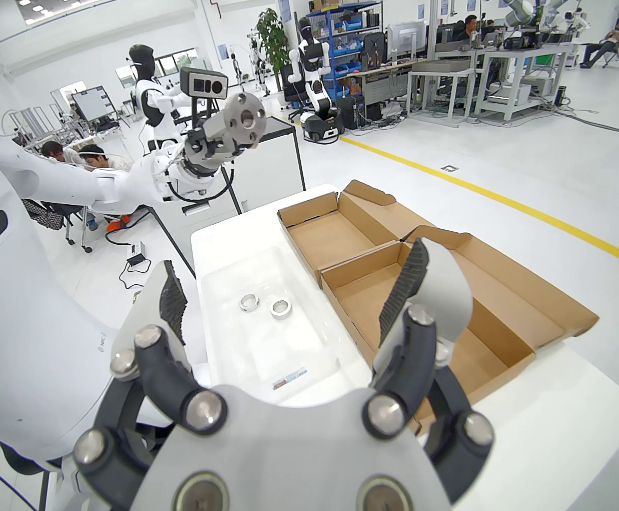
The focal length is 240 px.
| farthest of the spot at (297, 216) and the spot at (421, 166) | the spot at (421, 166) |
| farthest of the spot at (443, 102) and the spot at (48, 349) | the spot at (443, 102) |
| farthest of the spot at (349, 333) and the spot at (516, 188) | the spot at (516, 188) |
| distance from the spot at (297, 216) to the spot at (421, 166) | 2.36 meters |
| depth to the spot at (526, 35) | 2.76 meters |
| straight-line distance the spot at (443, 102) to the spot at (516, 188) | 2.89 meters |
